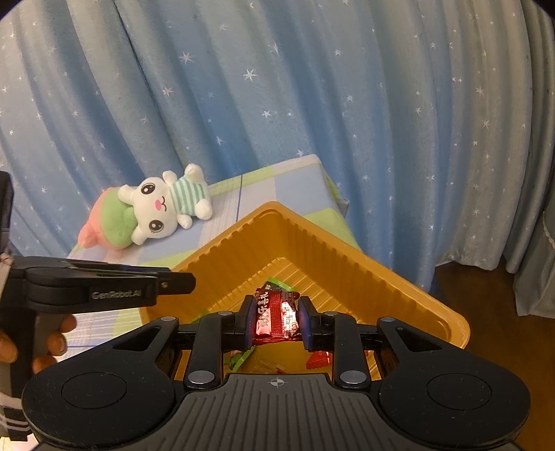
the surface at x=232, y=48 z distance from camera	45.4 centimeters
range the surface at x=137, y=45 to the surface at x=348, y=305	67.3 centimeters
more distant of the surface at x=162, y=336 / the surface at x=137, y=45	the surface at x=137, y=45
camera distance the surface at x=78, y=159 minus the surface at x=348, y=305	34.3 centimeters
the surface at x=198, y=243 camera distance	44.3 centimeters
estimated 3D distance, the surface at x=198, y=243 to the surface at x=78, y=159	55.6 centimeters
